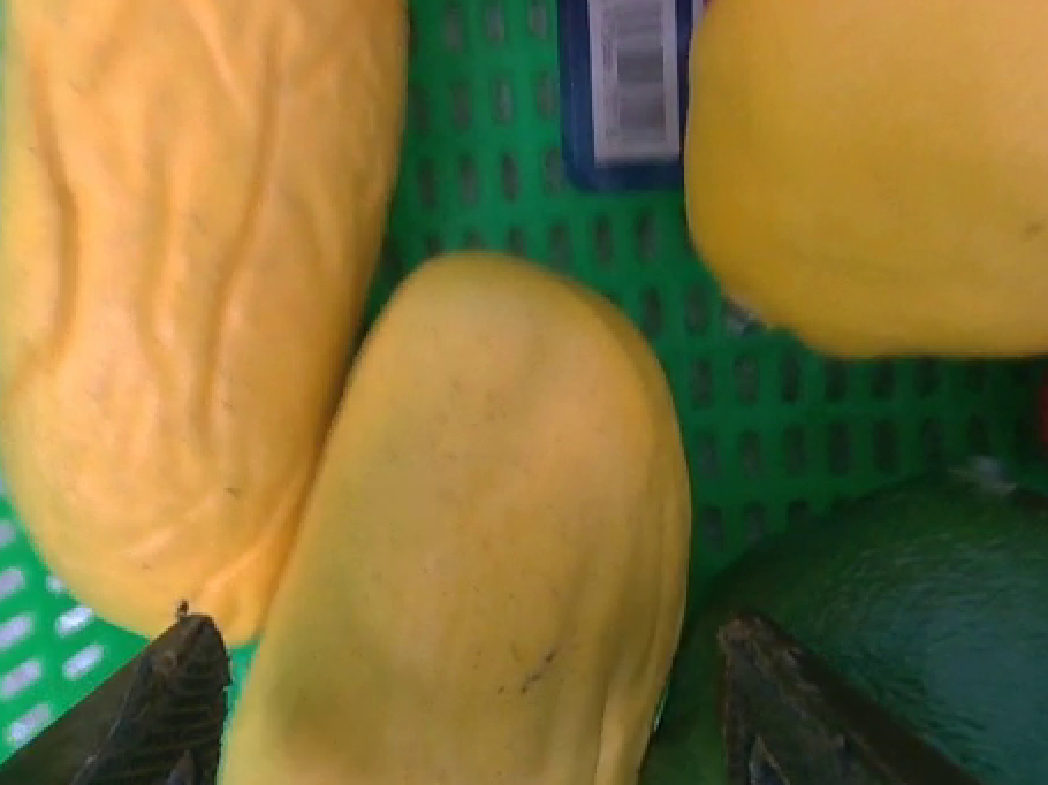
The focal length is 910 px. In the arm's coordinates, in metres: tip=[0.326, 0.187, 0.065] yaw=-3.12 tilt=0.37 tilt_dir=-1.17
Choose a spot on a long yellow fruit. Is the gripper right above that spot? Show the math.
Long yellow fruit: at (480, 537)
Going straight down, the gripper lands at: (472, 661)
Gap right in the picture ≈ 0.000 m
Gap up in the picture ≈ 0.013 m
Picture right, in the arm's axes = (cos(yaw), sin(yaw)) = (cos(-3.12), sin(-3.12)) = (-1.000, -0.022)
Picture up, in the arm's axes = (-sin(yaw), cos(yaw)) = (0.022, -1.000)
Move = gap right × picture right + gap up × picture up = 0.000 × (-1.000, -0.022) + 0.013 × (0.022, -1.000) = (0.000, -0.013) m
Goal = tip + move = (0.326, 0.187) + (0.000, -0.013) = (0.326, 0.174) m
Length of the move = √(0.000² + (-0.013)²) = 0.013 m
Lined up (within 0.02 m)? 0.013 < 0.02, so yes
